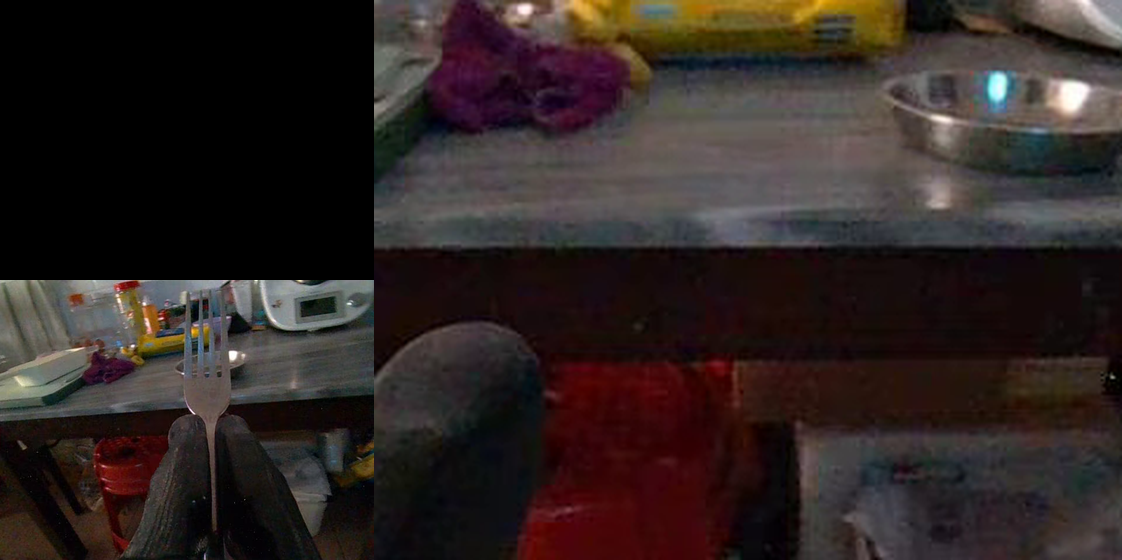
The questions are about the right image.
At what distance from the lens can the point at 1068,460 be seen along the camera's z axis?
1028 millimetres

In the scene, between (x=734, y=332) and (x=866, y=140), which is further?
(x=866, y=140)

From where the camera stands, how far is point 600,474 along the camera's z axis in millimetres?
695

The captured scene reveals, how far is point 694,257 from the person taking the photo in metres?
0.441

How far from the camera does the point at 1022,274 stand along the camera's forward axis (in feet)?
1.497

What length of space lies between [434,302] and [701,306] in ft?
0.407

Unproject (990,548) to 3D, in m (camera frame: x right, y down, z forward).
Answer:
(0.238, 0.265, 0.914)

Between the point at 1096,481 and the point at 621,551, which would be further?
the point at 1096,481

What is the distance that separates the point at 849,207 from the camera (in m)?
0.464

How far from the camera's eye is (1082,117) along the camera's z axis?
0.575 meters

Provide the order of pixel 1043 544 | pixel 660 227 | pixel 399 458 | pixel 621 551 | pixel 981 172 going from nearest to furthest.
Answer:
pixel 399 458, pixel 660 227, pixel 981 172, pixel 621 551, pixel 1043 544

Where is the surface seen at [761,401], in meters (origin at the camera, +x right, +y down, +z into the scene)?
(0.013, 0.131, 1.021)

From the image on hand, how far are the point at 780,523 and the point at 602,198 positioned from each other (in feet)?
2.353

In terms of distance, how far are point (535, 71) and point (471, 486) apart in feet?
1.780

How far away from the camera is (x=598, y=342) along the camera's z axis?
461mm

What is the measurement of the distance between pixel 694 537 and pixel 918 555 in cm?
30.0

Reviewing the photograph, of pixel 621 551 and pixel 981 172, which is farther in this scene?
pixel 621 551

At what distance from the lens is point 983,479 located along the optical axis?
100.9cm

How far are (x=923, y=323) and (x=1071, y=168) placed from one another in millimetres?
123

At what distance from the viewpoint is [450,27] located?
1.986 ft

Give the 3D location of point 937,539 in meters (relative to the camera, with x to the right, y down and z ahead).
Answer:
(0.186, 0.258, 0.925)

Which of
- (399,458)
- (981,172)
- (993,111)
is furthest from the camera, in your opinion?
(993,111)

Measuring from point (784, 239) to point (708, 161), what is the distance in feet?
0.336
